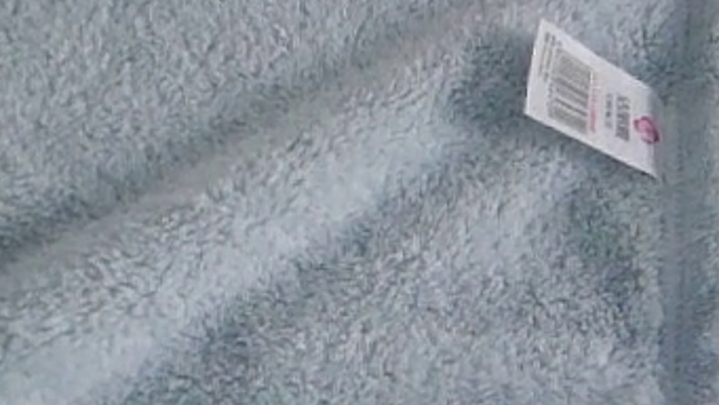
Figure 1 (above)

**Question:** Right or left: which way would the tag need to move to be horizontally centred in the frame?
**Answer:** Left

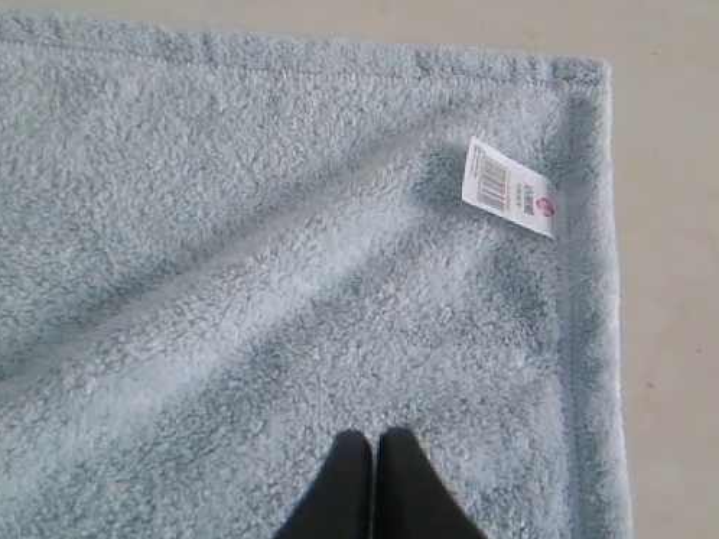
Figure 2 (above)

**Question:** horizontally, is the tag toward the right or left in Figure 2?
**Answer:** Right

